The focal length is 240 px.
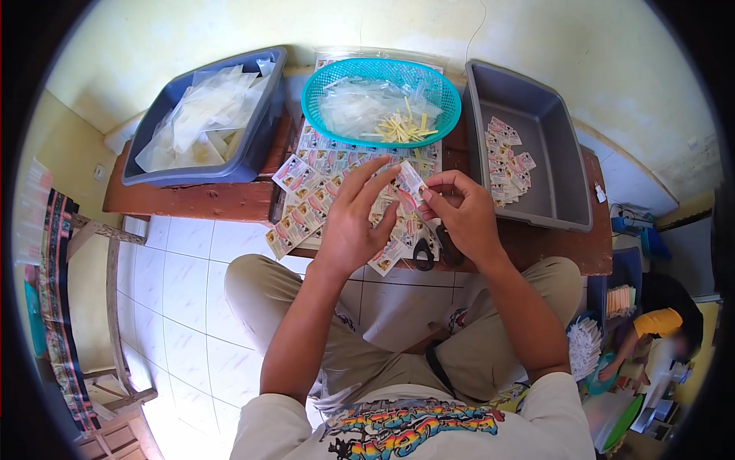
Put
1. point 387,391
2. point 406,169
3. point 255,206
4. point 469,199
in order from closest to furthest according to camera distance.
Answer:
1. point 469,199
2. point 406,169
3. point 387,391
4. point 255,206

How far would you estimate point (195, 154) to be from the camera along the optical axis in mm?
415

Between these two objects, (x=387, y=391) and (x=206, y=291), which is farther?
(x=206, y=291)

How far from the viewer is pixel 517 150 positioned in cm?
50.3

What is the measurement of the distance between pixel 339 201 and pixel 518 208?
1.437ft

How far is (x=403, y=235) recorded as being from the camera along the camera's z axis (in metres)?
0.469

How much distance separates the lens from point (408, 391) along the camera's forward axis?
36.1cm

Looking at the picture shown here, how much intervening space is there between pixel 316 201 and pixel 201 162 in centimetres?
30.1

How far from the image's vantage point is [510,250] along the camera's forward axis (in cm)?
46.6

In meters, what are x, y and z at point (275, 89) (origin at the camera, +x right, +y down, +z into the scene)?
(-0.198, -0.309, 0.385)

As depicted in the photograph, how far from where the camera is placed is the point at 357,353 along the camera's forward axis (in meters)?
0.426

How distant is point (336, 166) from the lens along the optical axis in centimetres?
48.8

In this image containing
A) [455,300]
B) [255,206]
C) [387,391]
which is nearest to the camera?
[387,391]

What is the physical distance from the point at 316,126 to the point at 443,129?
0.812 ft

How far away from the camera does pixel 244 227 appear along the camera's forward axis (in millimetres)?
788

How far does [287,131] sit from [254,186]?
0.544 feet

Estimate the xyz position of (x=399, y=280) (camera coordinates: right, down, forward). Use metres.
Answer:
(0.093, 0.136, 0.767)

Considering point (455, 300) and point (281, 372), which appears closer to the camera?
point (281, 372)

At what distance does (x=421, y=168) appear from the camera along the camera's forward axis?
19.24 inches

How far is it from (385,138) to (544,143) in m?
0.484

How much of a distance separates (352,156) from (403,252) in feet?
0.767

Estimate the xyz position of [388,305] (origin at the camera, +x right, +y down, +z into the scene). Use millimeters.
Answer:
(58, 219, 751)
